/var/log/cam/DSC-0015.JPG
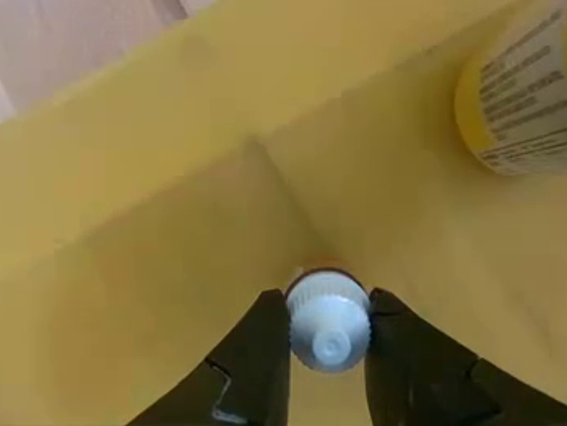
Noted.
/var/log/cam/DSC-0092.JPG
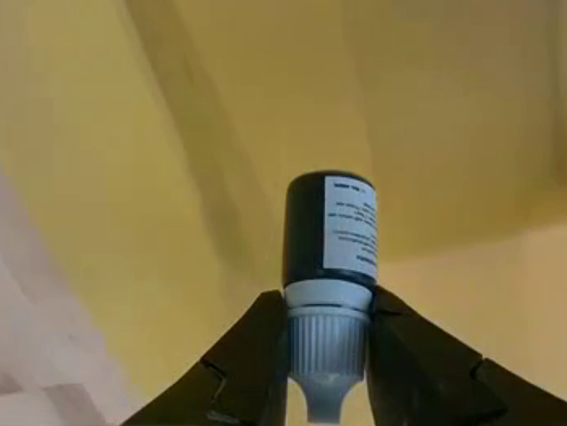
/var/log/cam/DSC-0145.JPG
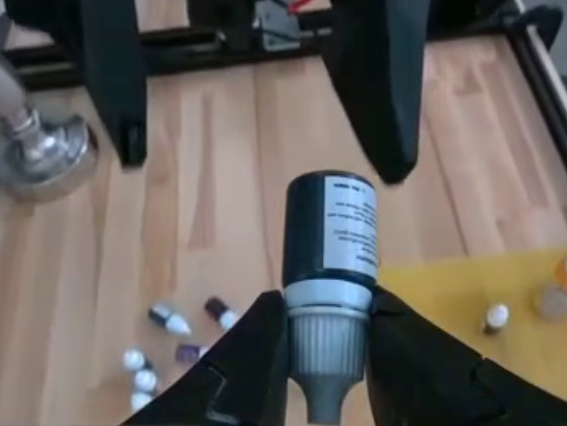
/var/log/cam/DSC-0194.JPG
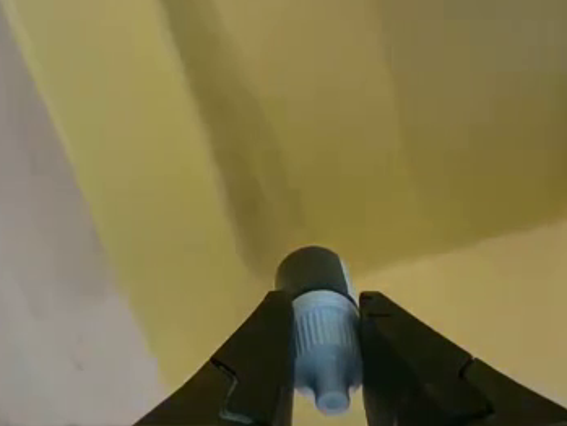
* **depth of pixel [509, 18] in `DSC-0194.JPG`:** 145 millimeters
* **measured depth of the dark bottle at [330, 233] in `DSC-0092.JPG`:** 100 millimeters
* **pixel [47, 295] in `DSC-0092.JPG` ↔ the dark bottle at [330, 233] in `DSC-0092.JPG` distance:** 134 millimeters
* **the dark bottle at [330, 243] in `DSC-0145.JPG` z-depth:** 98 millimeters
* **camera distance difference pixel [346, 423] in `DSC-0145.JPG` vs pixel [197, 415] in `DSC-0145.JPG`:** 419 millimeters
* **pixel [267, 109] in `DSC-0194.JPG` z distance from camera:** 155 millimeters
